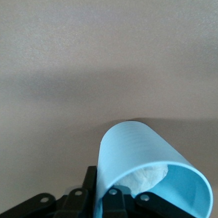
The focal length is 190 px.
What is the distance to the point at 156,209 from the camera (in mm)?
98

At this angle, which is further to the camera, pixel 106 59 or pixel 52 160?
pixel 52 160

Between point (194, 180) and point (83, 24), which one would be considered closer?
point (194, 180)

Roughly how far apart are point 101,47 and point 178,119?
3.74 inches

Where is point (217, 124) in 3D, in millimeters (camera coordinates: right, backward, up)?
(98, -171, -14)

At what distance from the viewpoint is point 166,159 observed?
0.394 feet

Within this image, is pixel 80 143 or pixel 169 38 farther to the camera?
pixel 80 143

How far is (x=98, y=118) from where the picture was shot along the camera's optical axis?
0.190 m

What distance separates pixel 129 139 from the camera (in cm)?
14.9

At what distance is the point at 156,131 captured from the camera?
18.3 cm

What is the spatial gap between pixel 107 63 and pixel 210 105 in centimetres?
9.9

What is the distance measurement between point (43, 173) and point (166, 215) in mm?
167

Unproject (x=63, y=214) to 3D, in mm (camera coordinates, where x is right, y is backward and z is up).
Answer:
(-21, -91, -50)

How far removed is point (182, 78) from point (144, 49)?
0.041 metres

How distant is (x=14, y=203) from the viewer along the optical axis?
0.248 metres

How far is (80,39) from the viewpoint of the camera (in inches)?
6.72

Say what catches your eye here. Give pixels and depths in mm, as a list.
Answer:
- pale cup (136,155): 125 mm

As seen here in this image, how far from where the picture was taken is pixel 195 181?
144 mm
